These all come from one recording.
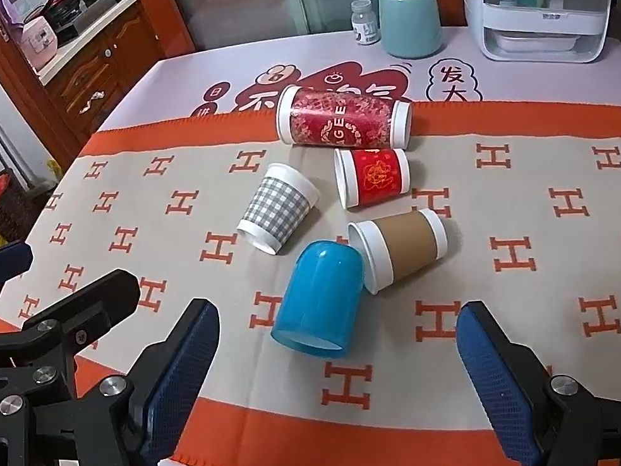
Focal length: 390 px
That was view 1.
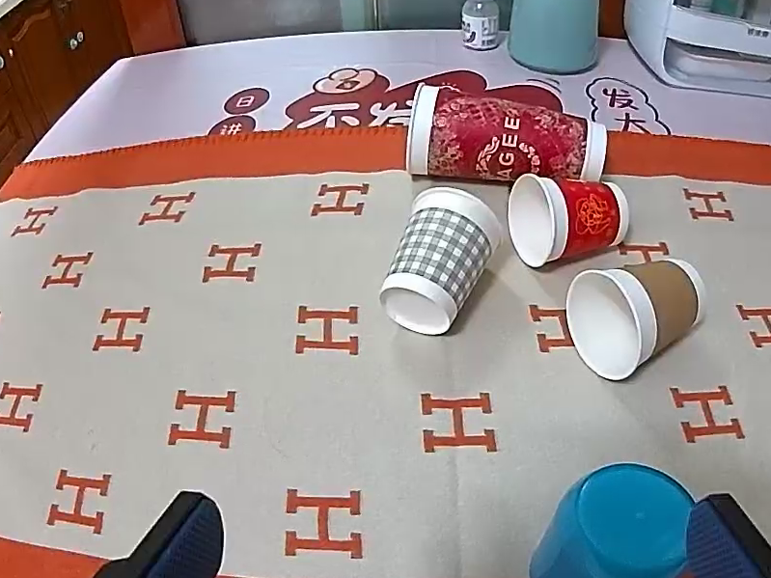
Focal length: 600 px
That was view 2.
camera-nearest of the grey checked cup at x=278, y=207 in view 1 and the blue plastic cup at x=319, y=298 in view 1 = The blue plastic cup.
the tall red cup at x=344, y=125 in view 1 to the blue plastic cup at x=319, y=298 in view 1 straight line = 23.7 cm.
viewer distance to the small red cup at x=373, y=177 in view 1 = 42.5 cm.
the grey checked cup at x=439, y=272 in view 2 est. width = 5.9 cm.
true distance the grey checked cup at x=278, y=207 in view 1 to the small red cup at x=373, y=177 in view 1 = 10.8 cm.
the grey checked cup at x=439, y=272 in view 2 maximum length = 10.5 cm.
